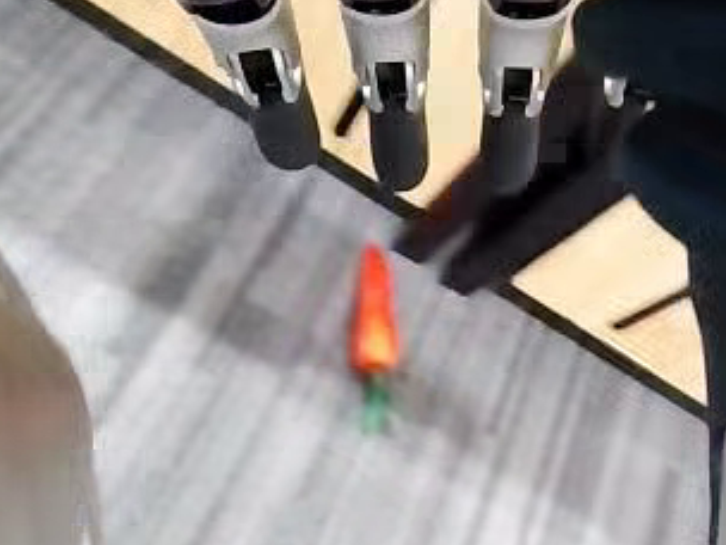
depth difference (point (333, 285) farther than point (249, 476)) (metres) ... 0.12
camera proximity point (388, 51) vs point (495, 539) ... point (388, 51)
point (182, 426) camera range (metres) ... 0.69
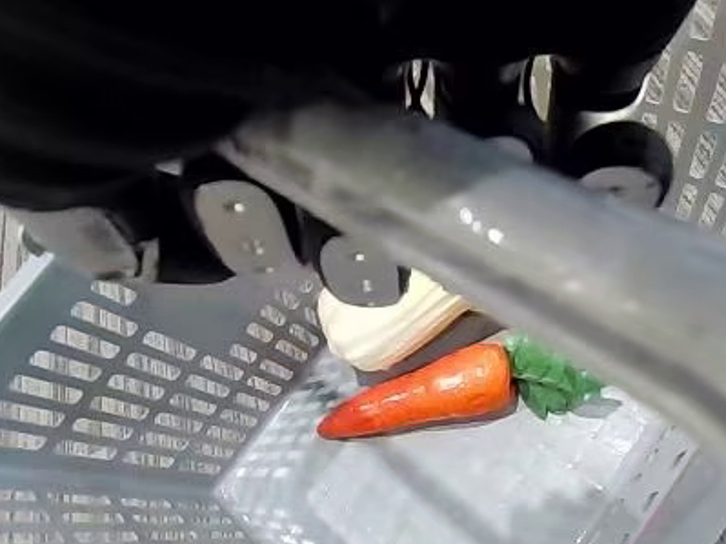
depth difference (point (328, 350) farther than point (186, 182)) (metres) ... 0.30
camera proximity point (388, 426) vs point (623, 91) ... point (623, 91)
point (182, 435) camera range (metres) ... 0.34
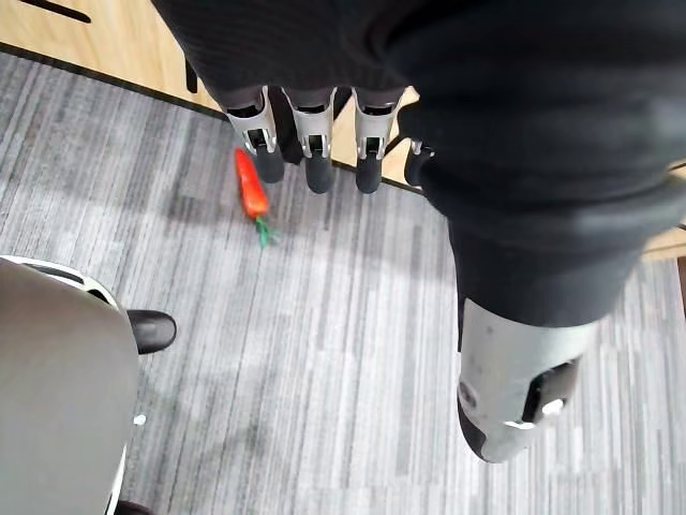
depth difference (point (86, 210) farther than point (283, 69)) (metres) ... 0.49
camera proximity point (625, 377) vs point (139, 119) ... point (139, 119)
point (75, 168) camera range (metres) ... 0.58
